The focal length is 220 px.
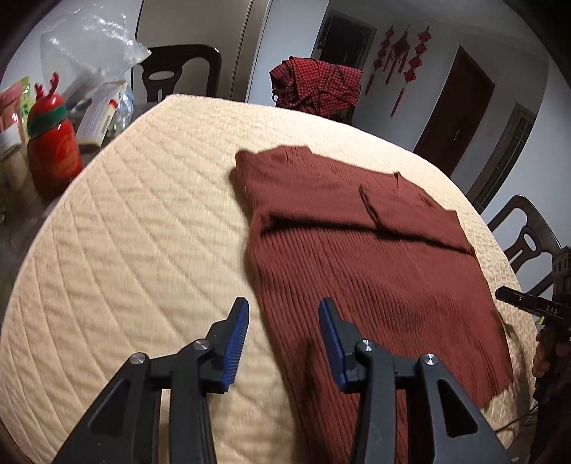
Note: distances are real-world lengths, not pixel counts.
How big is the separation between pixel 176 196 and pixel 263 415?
0.189 m

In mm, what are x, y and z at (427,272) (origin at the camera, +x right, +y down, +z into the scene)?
(145, 28, 184)

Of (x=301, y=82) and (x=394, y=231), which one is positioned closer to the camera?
(x=394, y=231)

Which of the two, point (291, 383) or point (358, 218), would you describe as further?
point (358, 218)

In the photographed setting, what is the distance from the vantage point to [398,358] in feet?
0.221

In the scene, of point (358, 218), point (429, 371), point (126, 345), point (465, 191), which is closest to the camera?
point (429, 371)

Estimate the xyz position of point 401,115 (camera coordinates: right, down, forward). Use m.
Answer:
(1.345, -1.447, 1.882)

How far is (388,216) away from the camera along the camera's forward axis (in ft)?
0.722

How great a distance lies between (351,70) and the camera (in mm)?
794

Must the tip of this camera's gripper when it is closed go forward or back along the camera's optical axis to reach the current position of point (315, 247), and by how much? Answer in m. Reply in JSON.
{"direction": "forward", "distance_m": 0.040}

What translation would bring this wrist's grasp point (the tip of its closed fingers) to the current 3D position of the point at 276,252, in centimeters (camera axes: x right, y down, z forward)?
(-0.4, -2.9, 2.9)

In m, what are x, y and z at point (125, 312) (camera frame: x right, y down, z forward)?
(-0.098, 0.042, 0.108)

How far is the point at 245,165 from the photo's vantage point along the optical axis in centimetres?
21.1

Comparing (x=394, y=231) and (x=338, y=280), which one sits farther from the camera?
(x=394, y=231)

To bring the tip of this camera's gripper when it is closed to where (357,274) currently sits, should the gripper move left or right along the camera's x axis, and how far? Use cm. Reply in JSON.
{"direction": "right", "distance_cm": 5.7}

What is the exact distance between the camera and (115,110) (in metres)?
0.238

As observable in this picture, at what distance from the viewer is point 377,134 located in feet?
7.443

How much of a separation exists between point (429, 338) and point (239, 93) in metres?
1.205

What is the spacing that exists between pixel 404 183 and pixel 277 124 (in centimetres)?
26.2

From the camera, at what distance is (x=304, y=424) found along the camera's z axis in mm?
91

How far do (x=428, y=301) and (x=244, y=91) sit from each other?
117.2 centimetres

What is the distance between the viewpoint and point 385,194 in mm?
260

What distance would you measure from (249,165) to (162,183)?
92 millimetres

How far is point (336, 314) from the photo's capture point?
0.097m

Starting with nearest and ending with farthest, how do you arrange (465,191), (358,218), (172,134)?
(358,218)
(172,134)
(465,191)

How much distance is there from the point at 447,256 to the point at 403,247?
0.080 metres

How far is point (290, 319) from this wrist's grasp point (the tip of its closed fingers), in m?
0.013
